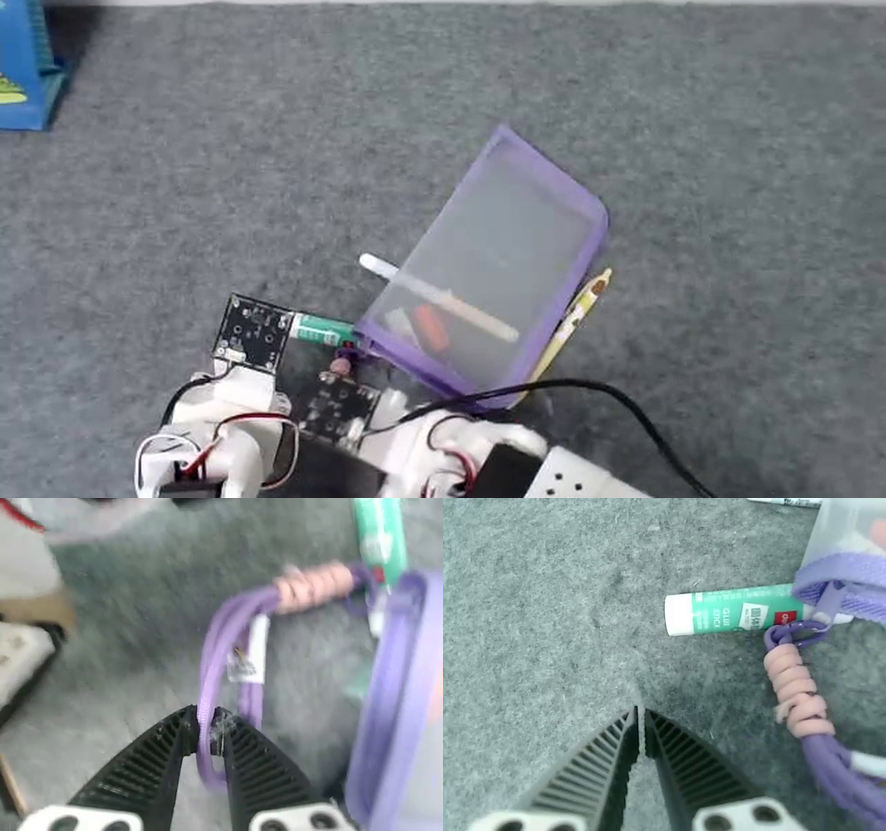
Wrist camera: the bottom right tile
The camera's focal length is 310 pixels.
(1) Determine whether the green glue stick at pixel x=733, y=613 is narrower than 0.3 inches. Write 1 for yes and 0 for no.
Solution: 0
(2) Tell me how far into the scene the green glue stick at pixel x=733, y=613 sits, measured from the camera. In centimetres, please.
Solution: 13.7
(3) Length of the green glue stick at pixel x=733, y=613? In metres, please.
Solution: 0.059
